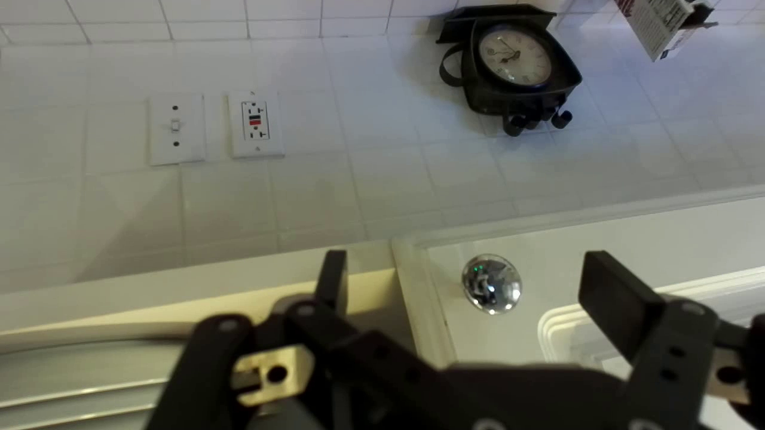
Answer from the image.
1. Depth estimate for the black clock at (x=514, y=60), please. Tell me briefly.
Depth: 699 millimetres.
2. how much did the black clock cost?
i can't tell what the clock cost from a photo.
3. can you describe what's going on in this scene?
a dark gripper is held in front of white cabinetry with a shiny round knob, and the space on the left is open with some pale curved items inside. beyond it is a white tiled wall with a switch and an outlet, plus a black clock with a pale face.
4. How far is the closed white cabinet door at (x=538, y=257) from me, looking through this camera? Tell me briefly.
The depth is 241 millimetres.
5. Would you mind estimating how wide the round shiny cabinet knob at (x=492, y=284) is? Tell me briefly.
Approximately 28 millimetres.
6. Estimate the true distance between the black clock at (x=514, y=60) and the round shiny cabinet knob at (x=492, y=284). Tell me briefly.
I get 583 millimetres.
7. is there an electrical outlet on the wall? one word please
yes
